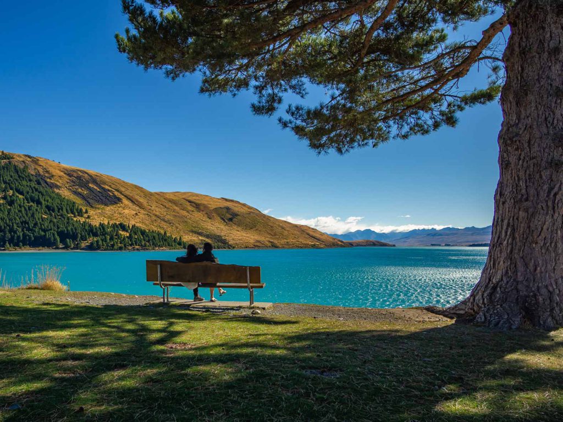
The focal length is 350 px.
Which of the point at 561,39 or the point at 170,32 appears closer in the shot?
the point at 561,39

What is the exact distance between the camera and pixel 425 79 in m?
8.26

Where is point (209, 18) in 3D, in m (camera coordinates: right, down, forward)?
(-1.36, -3.61, 6.52)

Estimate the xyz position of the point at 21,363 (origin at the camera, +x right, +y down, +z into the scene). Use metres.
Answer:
(-2.22, 1.30, 2.96)

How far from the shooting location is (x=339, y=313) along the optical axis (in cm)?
754

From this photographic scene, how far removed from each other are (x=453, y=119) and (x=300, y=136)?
12.7 feet

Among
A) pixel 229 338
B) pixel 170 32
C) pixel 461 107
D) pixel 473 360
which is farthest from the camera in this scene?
pixel 461 107

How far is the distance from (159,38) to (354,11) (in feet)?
12.2

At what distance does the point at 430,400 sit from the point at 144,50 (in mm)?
7251

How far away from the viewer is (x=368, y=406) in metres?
2.23

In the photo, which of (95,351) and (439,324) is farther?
(439,324)

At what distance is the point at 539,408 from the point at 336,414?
134 cm

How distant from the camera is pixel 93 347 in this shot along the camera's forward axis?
3.56 metres

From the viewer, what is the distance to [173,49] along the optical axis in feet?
22.3

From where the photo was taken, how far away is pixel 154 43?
666 centimetres

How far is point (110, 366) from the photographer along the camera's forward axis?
116 inches

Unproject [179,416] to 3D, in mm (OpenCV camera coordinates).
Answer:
(-598, 1204, 2035)

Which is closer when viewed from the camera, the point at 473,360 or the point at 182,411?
the point at 182,411

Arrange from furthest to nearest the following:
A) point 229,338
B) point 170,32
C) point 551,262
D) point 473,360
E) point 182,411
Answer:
point 170,32 → point 551,262 → point 229,338 → point 473,360 → point 182,411

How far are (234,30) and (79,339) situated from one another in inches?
220

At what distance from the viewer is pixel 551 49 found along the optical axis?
17.8 ft

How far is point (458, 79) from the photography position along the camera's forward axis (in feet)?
26.1

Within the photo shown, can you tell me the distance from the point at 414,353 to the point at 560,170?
3800 mm
